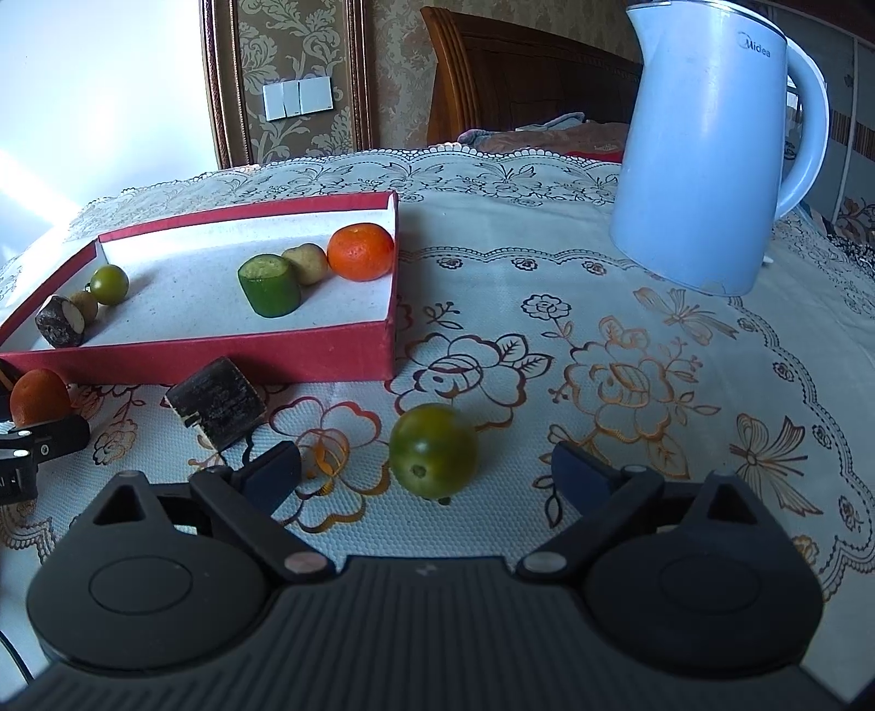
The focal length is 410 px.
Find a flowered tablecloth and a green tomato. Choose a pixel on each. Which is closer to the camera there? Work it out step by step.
Flowered tablecloth: at (547, 285), depth ≈ 25.6 cm
Green tomato: at (432, 449), depth ≈ 13.0 cm
Depths: 13.0 < 25.6
Answer: green tomato
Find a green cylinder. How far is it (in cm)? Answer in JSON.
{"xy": [268, 285], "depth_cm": 21.7}
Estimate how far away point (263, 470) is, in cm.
10.3
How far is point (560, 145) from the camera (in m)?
1.008
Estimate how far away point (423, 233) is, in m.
0.322
